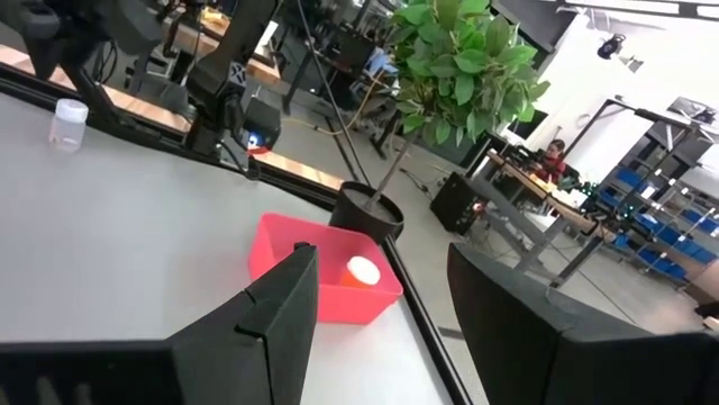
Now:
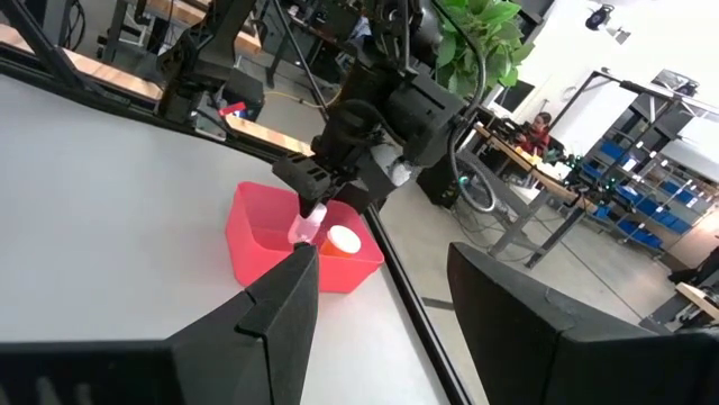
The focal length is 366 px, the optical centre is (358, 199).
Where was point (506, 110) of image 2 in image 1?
[519, 137]
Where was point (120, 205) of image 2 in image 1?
[150, 234]
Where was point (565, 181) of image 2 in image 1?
[581, 209]
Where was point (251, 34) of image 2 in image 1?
[270, 65]
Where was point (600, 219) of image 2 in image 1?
[619, 248]
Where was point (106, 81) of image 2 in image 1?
[138, 115]
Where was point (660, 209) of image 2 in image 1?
[682, 238]
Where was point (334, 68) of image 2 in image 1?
[348, 95]
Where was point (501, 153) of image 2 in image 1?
[515, 180]
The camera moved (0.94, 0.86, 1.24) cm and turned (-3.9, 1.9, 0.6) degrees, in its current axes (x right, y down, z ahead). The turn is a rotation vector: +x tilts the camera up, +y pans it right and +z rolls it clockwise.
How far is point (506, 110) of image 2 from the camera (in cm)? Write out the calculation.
Match in image 1: (519, 137)
Lens distortion: small
Corrected for the turn = (519, 137) rotated by (3.9, -1.9, -0.6) degrees = (506, 110)
Parallax in x = 506 - 506 = 0 px, too small to triangulate
Depth by eye ≈ 402.6 cm
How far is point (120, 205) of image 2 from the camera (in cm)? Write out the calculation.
Match in image 1: (150, 234)
Lens distortion: small
Corrected for the turn = (150, 234) rotated by (3.9, -1.9, -0.6) degrees = (135, 212)
Parallax in x = 135 - 120 = 15 px
Pixels from centre = 135 - 358 = -223 px
Depth = (focal length · move right - pixels from centre · move ahead) / parallax = (366 · 0.94 - (-223) · 1.24) / 15 = (344.04 - (-276.52)) / 15 = 620.56 / 15 = 41.4 cm
